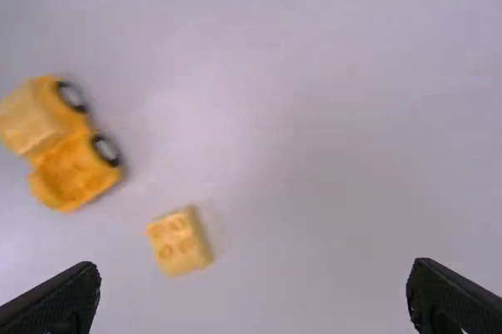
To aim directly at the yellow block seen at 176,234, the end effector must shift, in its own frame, down.
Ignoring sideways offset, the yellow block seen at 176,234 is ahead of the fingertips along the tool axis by 5 inches.
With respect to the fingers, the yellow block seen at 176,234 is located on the left.
